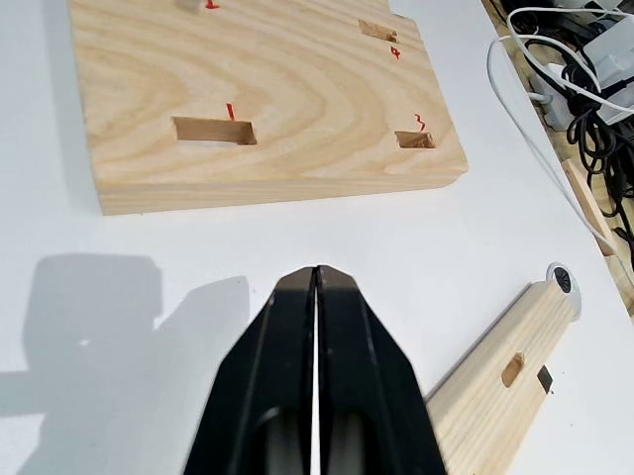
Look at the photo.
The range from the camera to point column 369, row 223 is 20 cm.
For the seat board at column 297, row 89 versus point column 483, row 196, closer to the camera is the seat board at column 297, row 89.
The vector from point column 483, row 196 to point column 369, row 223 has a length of 14 cm.
